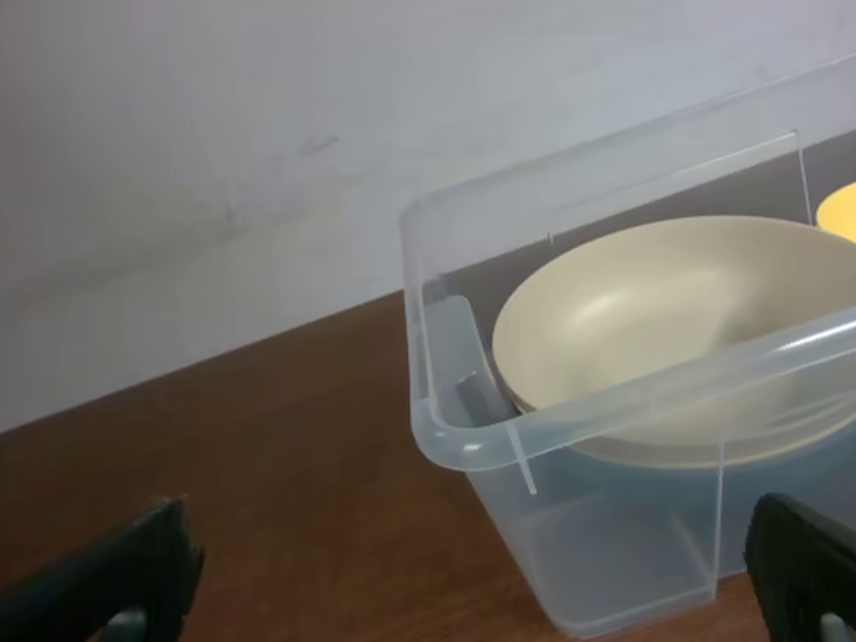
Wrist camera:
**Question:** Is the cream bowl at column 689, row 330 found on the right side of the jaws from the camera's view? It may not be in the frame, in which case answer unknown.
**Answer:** Yes.

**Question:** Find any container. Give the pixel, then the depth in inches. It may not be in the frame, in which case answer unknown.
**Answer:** column 441, row 428, 7.2 inches

